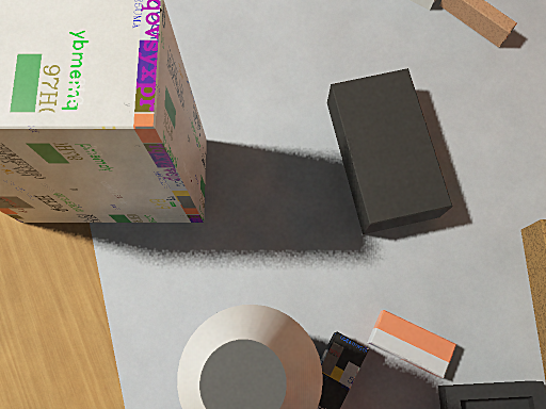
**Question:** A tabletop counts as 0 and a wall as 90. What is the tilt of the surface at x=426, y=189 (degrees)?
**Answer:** 0

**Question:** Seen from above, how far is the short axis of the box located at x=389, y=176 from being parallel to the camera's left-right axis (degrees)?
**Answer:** 13

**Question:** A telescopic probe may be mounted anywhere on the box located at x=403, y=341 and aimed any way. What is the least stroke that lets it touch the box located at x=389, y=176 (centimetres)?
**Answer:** 5.5

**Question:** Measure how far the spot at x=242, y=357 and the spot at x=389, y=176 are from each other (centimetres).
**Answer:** 21.9

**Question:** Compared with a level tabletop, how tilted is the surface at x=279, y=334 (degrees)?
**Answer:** 63

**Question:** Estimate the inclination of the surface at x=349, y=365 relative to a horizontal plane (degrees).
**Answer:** 0

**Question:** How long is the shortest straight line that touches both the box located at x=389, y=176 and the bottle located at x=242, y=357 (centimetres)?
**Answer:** 8.8

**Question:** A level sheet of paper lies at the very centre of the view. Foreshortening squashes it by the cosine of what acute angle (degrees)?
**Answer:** 15

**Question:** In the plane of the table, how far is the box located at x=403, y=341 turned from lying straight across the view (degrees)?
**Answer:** 26

